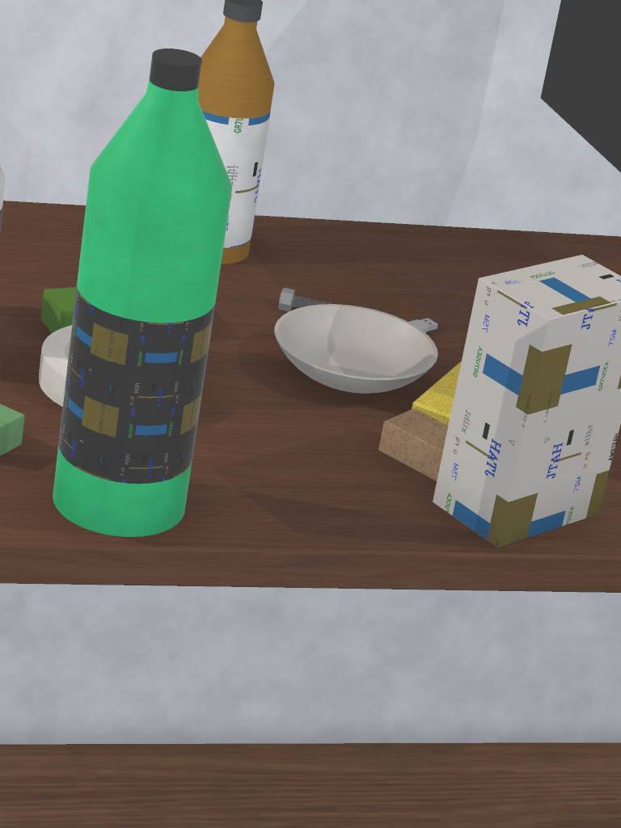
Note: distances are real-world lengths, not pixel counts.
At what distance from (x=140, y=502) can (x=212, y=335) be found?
0.314 m

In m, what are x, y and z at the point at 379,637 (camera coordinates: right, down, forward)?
(0.073, 0.236, 2.375)

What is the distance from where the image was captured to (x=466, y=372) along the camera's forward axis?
150.0 centimetres

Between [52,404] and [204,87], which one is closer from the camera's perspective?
[52,404]

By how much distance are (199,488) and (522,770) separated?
102.6 centimetres

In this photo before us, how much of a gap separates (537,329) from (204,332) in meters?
0.214

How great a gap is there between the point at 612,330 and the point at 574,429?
73 millimetres

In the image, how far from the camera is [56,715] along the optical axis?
2.338 meters

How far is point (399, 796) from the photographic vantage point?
2.367 m

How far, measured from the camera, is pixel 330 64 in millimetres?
2046

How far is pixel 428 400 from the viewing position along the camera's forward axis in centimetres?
162.9

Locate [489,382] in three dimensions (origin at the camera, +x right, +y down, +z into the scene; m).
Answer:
(0.118, -0.021, 1.485)

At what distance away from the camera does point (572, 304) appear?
1.458 m

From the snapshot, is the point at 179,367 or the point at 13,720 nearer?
the point at 179,367

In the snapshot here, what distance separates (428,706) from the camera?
2434mm

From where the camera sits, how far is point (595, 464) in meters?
1.542

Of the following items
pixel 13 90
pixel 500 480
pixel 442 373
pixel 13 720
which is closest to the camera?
pixel 500 480

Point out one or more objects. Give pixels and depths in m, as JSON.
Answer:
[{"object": "bolt", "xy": [294, 301], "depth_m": 1.788}, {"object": "bottle", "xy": [143, 311], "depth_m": 1.376}]
